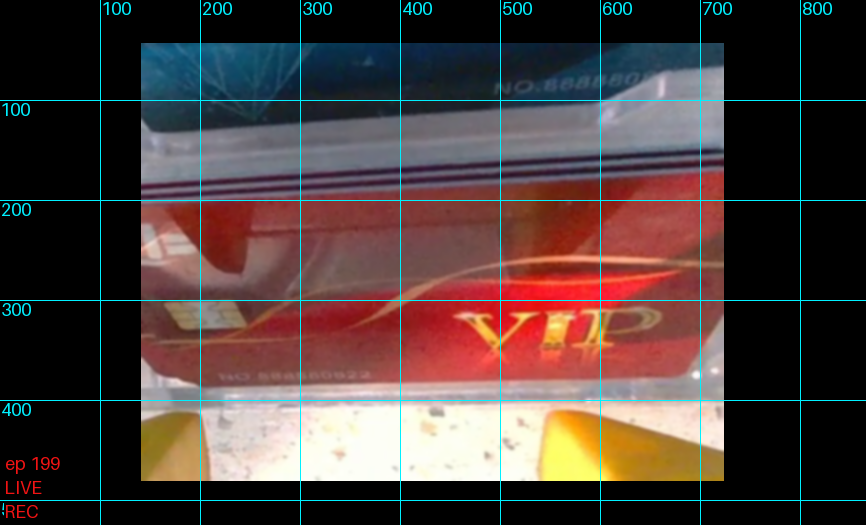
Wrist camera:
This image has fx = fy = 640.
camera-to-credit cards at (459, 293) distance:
8.9 centimeters.
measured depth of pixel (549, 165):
7.1 centimeters.
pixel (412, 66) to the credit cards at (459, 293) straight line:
3.2 centimeters.
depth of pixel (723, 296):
9.1 centimeters.
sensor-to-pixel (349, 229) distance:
7.7 centimeters.
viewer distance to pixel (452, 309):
9.2 centimeters.
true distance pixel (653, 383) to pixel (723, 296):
3.6 centimeters.
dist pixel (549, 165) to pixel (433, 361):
4.5 centimeters.
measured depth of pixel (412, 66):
8.4 centimeters.
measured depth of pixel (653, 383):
12.3 centimeters.
